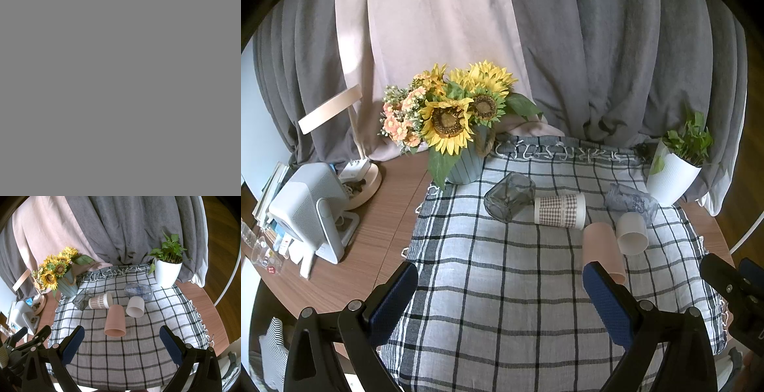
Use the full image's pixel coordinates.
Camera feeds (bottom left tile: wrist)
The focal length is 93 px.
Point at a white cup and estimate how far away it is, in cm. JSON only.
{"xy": [135, 306], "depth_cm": 32.0}
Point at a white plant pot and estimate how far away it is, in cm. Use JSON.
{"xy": [167, 272], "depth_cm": 36.9}
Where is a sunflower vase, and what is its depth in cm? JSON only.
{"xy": [68, 285], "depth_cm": 42.8}
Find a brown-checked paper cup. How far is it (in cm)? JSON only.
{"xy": [100, 300], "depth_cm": 36.9}
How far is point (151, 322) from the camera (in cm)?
34.0
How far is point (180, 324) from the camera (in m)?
0.307
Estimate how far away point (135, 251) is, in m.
0.438
